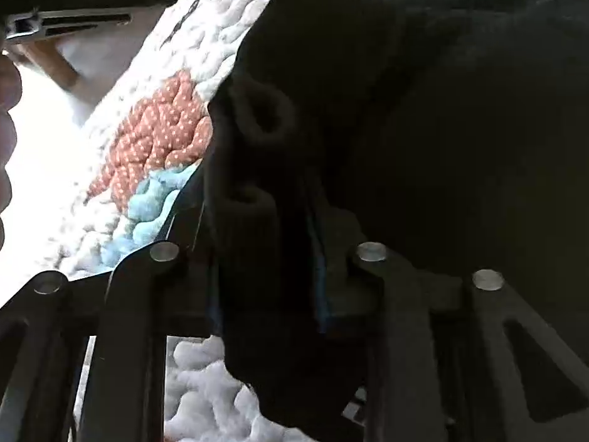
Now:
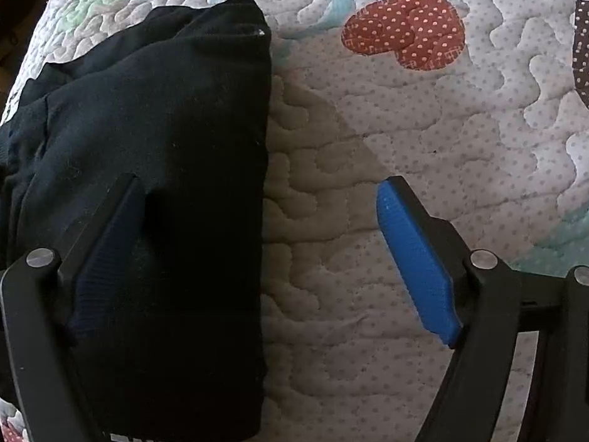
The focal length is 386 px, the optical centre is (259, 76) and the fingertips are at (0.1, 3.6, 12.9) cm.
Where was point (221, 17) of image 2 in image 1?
[577, 5]
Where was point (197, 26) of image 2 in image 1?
[557, 5]
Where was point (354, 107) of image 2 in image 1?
out of view
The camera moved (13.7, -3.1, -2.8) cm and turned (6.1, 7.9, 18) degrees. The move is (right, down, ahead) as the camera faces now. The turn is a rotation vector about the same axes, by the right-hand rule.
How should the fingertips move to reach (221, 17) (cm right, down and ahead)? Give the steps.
In image 1: (577, 5)
Lens distortion: too large to triangulate
Estimated depth: about 18.8 cm
Right of the camera = (x - centre x) * depth / focal length = (221 - 259) * 18.8 / 386 = -1.9 cm
Down from the camera = (y - centre y) * depth / focal length = (17 - 76) * 18.8 / 386 = -2.9 cm
Offset = (right, down, depth) - fingertips = (-1.9, -2.9, 18.8) - (0.1, 3.6, 12.9) = (-2.0, -6.5, 5.9) cm
Would the fingertips close on that exact spot? no
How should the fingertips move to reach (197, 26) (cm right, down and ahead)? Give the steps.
In image 1: (557, 5)
Lens distortion: too large to triangulate
Estimated depth: about 18.8 cm
Right of the camera = (x - centre x) * depth / focal length = (197 - 259) * 18.8 / 386 = -3.0 cm
Down from the camera = (y - centre y) * depth / focal length = (26 - 76) * 18.8 / 386 = -2.4 cm
Offset = (right, down, depth) - fingertips = (-3.0, -2.4, 18.8) - (0.1, 3.6, 12.9) = (-3.1, -6.0, 5.9) cm
Would the fingertips close on that exact spot? no
